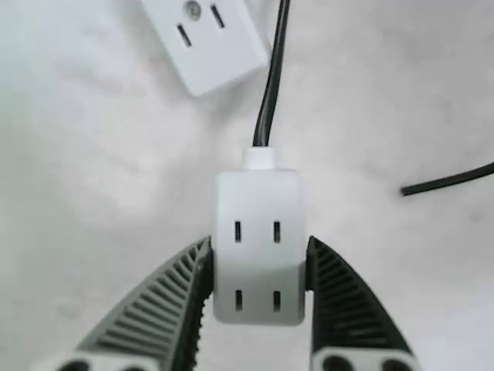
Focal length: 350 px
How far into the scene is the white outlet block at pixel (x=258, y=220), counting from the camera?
0.111 m
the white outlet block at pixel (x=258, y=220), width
0.029 m
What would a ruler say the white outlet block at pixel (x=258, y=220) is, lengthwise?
0.049 m
